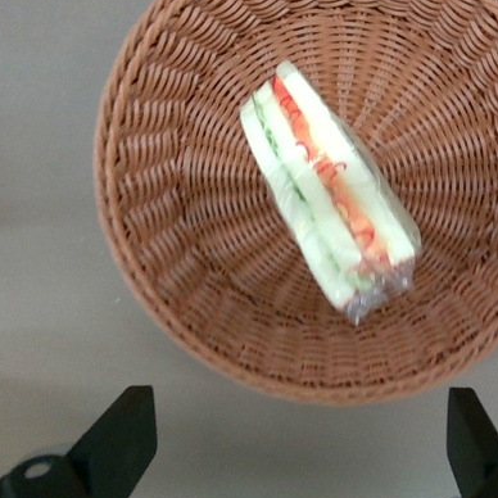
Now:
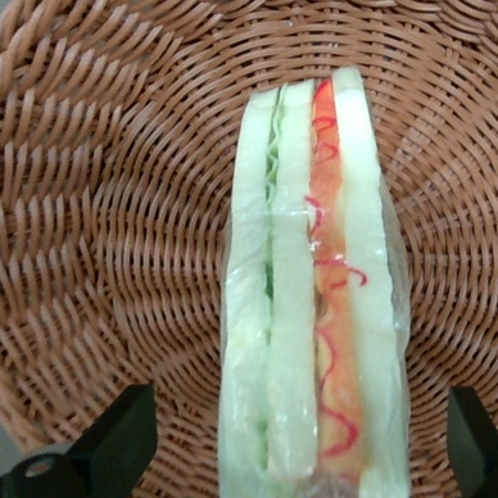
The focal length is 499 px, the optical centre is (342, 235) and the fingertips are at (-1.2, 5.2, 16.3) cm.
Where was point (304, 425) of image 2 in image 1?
[348, 245]
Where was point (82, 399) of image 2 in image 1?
[244, 337]
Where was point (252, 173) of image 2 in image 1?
[263, 149]
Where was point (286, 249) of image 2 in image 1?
[299, 174]
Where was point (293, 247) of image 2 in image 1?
[302, 171]
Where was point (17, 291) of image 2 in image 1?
[177, 291]
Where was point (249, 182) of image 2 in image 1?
[264, 154]
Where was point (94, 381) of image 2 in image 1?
[245, 325]
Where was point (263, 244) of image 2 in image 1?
[287, 178]
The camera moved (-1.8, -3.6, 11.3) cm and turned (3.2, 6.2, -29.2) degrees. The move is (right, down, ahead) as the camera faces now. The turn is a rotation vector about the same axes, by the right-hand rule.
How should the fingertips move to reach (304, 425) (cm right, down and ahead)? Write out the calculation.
In image 1: (348, 245)
Lens distortion: small
Corrected for the turn = (348, 245) rotated by (-3.2, -6.2, 29.2) degrees = (283, 260)
Disparity in y = 260 - 425 = -165 px
Pixels from centre = 260 - 235 = 25 px
Depth = (focal length × move down - pixels from centre × move ahead) / disparity = (499 × (-3.6) - 25 × 11.3) / (-165) = (-1796.4 - 282.5) / (-165) = -2078.9 / (-165) = 12.6 cm
Right of the camera = (x - centre x) × depth / focal length = (304 - 342) × 12.6 / 499 = -1.0 cm
Down from the camera = (y - centre y) × depth / focal length = (425 - 235) × 12.6 / 499 = 4.8 cm
From the fingertips = (right, down, depth) - fingertips = (-1.0, 4.8, 12.6) - (-1.2, 5.2, 16.3) = (0.2, -0.4, -3.7) cm
If I closed now, would that point be between the fingertips? maybe
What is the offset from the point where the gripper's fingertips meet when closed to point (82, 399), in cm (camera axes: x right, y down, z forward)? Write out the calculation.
In image 1: (244, 337)
Lens distortion: small
Corrected for the turn = (244, 337) rotated by (-3.2, -6.2, 29.2) degrees = (141, 291)
Disparity in y = 291 - 399 = -108 px
Pixels from centre = 291 - 235 = 56 px
Depth = (focal length × move down - pixels from centre × move ahead) / disparity = (499 × (-3.6) - 56 × 11.3) / (-108) = (-1796.4 - 632.8) / (-108) = -2429.2 / (-108) = 22.5 cm
Right of the camera = (x - centre x) × depth / focal length = (82 - 342) × 22.5 / 499 = -11.7 cm
Down from the camera = (y - centre y) × depth / focal length = (399 - 235) × 22.5 / 499 = 7.4 cm
From the fingertips = (right, down, depth) - fingertips = (-11.7, 7.4, 22.5) - (-1.2, 5.2, 16.3) = (-10.5, 2.2, 6.2) cm
If I closed now, would that point be between the fingertips? no
